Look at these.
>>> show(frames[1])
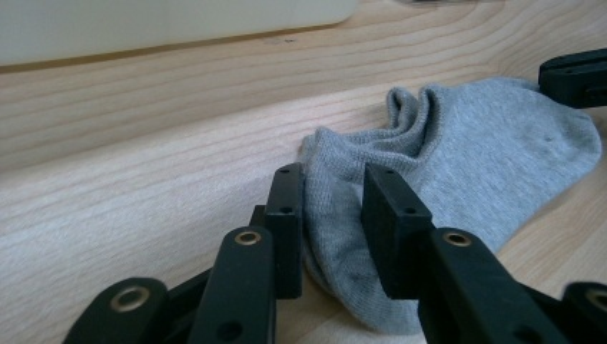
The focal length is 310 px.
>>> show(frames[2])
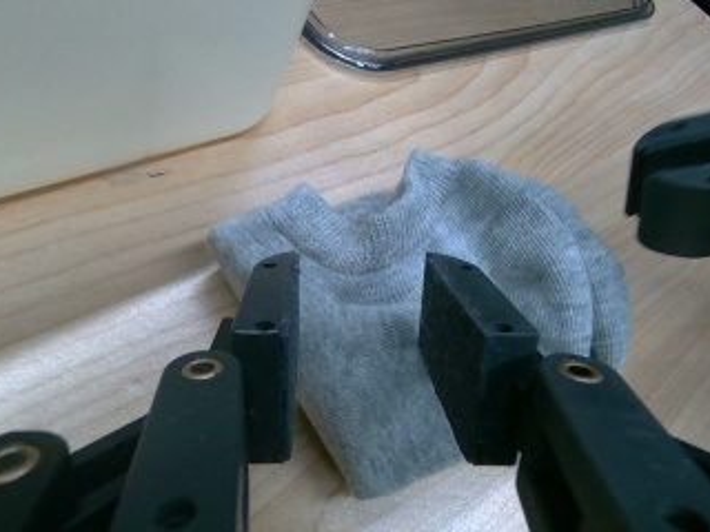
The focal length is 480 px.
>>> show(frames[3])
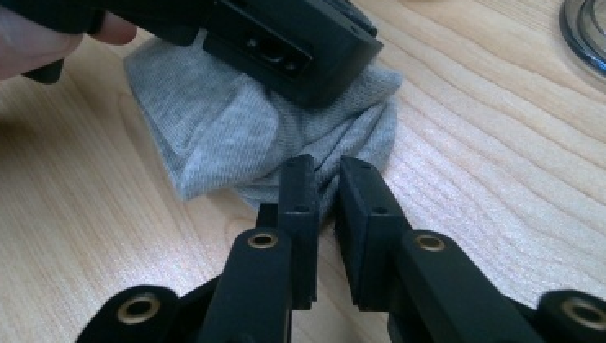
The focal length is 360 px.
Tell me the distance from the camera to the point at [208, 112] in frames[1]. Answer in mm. It's roughly 166 millimetres from the lens.
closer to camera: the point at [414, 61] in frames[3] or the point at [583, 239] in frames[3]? The point at [583, 239] in frames[3] is the nearer one.
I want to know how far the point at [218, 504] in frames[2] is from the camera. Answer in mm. Somewhere near 49 millimetres.
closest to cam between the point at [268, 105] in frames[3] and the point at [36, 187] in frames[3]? The point at [268, 105] in frames[3], it seems.
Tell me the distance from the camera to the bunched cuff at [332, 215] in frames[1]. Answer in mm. The depth is 128 millimetres.
